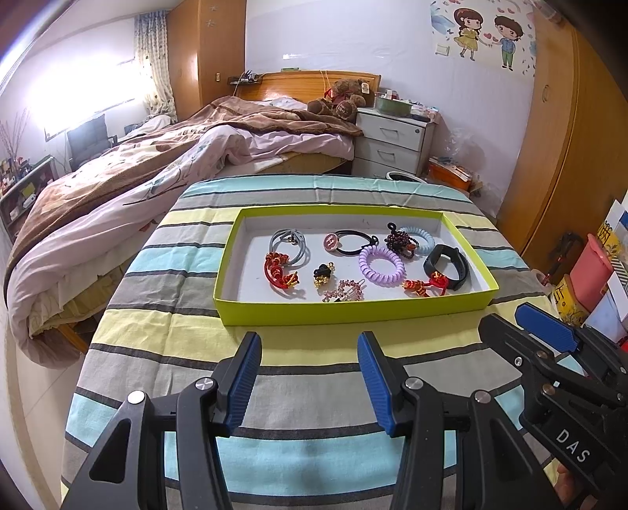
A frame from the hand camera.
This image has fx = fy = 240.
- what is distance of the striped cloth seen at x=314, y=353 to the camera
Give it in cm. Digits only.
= 19
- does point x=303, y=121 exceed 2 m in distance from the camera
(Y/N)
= N
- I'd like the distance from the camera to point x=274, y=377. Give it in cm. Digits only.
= 17
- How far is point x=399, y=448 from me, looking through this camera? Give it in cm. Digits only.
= 13
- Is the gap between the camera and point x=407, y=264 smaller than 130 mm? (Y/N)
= N
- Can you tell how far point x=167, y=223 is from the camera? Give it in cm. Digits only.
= 32
